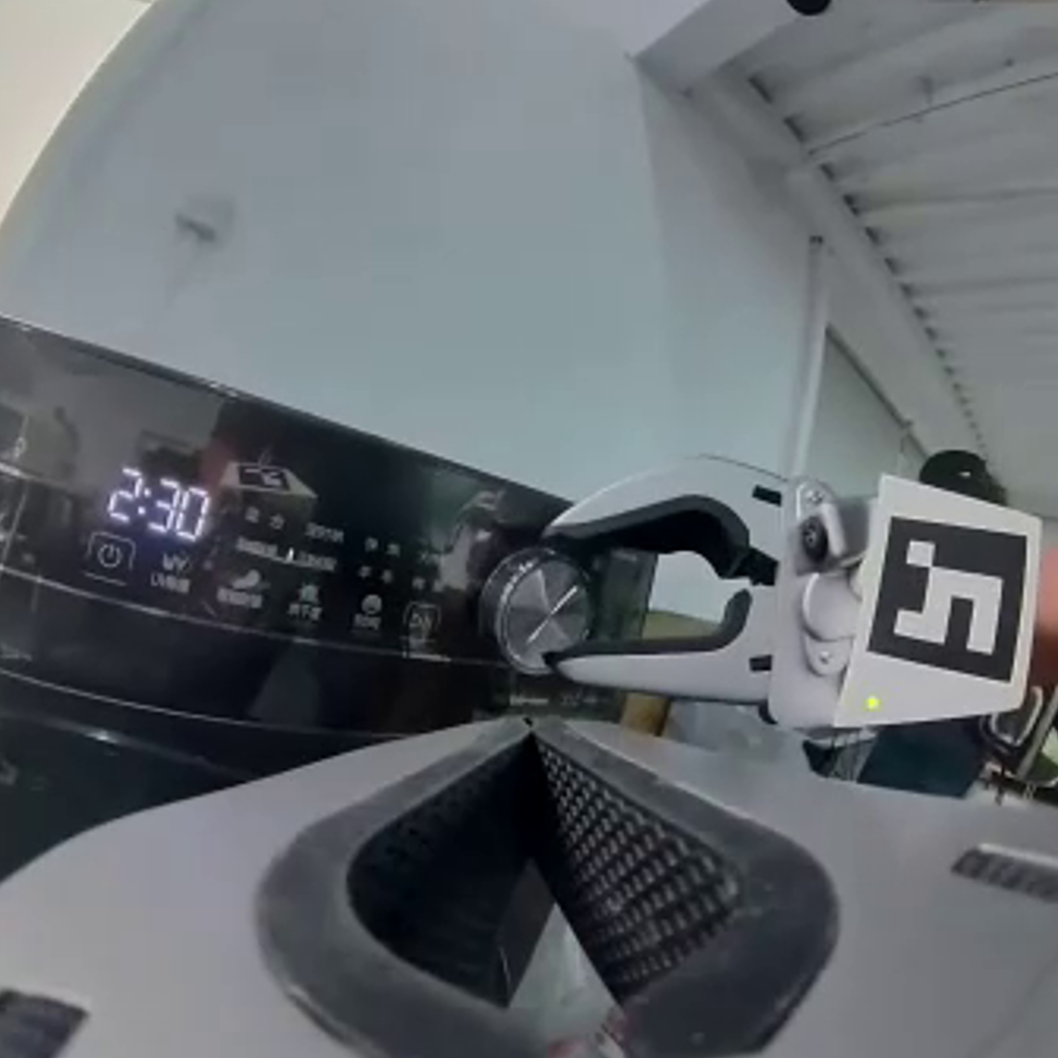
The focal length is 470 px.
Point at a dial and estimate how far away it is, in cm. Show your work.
Pixel: (533, 599)
Endpoints: (494, 642), (581, 570)
Apparent size = sqrt((581 - 494)**2 + (642 - 570)**2) = 113 px
Physical size ~ 5.5 cm
Distance from the camera = focal length * physical size / apparent size = 470 * 5.5 / 113 = 22.9 cm
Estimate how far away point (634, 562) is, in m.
0.279
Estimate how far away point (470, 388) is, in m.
1.062
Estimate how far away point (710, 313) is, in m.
1.471
